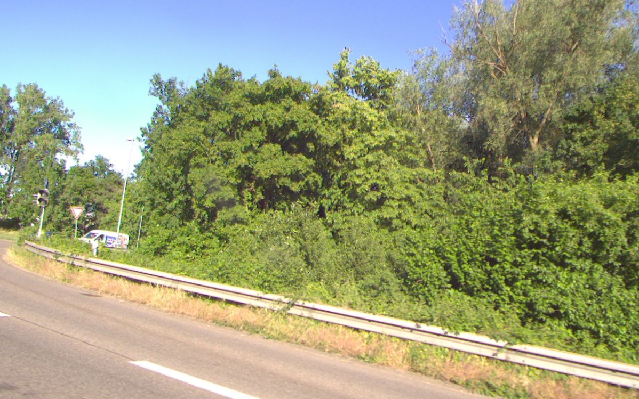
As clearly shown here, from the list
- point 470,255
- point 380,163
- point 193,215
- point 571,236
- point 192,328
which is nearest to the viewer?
point 192,328

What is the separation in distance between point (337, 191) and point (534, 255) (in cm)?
1591

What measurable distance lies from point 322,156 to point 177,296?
15.0 m

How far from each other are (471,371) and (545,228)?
4682mm

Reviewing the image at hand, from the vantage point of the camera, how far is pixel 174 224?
94.7 ft

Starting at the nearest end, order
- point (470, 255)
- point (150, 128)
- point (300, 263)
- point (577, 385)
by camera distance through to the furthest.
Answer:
point (577, 385) → point (470, 255) → point (300, 263) → point (150, 128)

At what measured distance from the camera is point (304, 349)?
30.7 feet

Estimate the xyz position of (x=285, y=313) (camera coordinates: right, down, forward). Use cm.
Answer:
(-68, 219, 1033)

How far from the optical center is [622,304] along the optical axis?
1060cm

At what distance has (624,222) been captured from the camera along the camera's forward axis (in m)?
10.8

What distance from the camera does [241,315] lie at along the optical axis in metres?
10.6

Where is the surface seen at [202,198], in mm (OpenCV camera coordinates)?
(-5153, -23, 23733)

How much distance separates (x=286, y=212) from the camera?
25.0 meters

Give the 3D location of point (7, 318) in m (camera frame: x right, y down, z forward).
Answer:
(-4.79, 1.76, 8.11)

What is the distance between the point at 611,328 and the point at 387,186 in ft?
52.1

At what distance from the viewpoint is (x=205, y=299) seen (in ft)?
40.1

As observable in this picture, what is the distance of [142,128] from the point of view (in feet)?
111

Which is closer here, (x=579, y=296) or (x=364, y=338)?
(x=364, y=338)

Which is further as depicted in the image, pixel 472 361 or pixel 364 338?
pixel 364 338

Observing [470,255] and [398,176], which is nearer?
[470,255]

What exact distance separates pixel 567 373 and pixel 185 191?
24587 millimetres

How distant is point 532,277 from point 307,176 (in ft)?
44.4

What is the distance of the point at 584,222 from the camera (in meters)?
11.2
